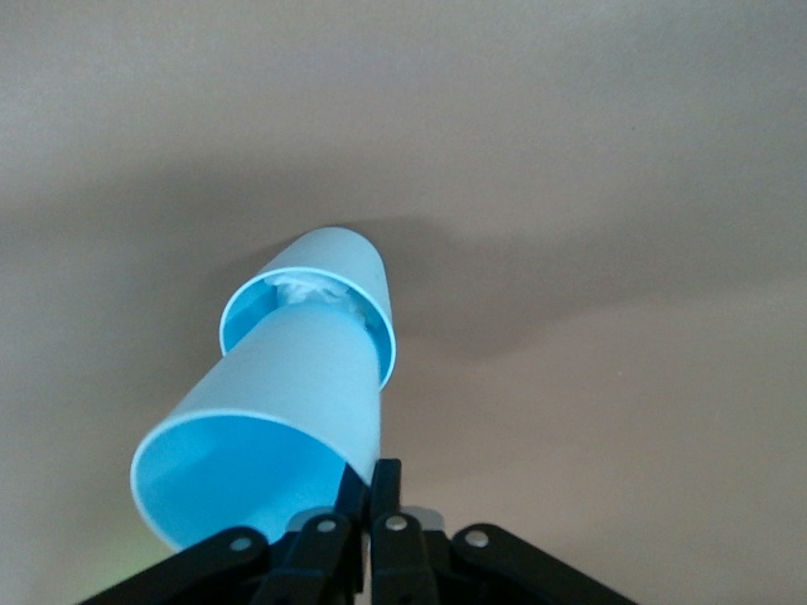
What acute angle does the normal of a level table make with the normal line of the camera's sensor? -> approximately 27 deg
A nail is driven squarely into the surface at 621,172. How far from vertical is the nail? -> approximately 0 deg
